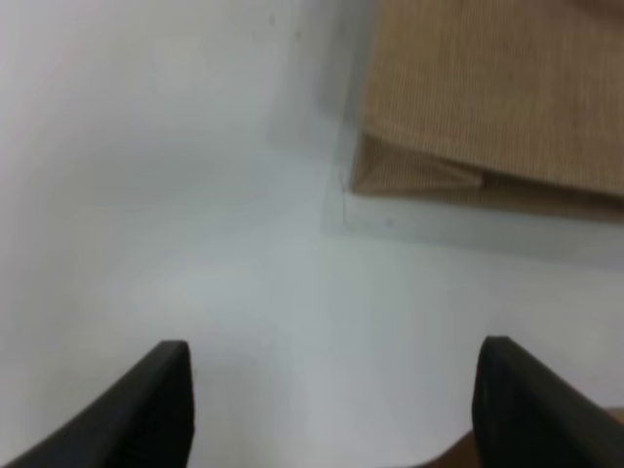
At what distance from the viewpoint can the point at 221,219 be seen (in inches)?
15.03

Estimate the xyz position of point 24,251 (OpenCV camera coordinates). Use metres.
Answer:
(-0.178, 0.012, 0.373)

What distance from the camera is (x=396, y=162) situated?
34.7 cm

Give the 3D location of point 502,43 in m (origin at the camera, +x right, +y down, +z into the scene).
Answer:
(0.118, -0.116, 0.371)

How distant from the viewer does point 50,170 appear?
0.40 m

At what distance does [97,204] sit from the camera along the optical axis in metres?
0.39

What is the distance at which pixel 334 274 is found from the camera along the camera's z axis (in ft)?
1.20

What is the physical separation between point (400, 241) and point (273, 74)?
156 millimetres

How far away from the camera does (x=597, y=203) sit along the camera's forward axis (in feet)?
1.22

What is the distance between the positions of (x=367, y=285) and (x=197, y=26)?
9.37 inches

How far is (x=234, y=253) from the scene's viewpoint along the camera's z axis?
0.37 m

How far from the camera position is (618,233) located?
1.239 ft

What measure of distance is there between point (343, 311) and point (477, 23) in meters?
0.20

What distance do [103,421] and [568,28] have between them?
39.2 centimetres

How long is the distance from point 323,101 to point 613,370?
249 mm

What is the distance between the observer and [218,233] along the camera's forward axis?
378 millimetres

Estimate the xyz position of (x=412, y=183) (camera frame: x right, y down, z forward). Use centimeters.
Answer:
(6.1, -2.9, 35.9)

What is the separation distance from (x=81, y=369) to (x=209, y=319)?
0.249ft
